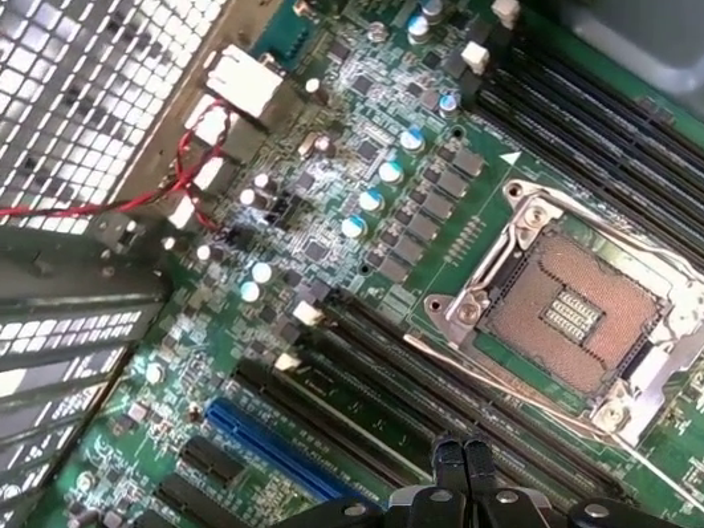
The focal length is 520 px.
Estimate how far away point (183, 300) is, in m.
0.221
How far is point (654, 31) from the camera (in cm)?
18.0
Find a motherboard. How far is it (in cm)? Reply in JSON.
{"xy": [332, 250], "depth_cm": 21.5}
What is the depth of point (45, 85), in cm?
13.6
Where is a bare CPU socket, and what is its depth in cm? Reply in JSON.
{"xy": [572, 308], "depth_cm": 20.9}
